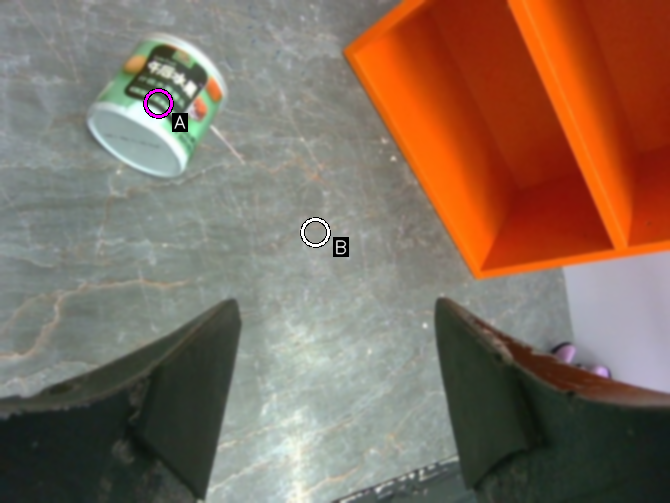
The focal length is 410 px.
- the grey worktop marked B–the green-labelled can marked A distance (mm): 186
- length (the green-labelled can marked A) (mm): 92
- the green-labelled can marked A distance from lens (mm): 244
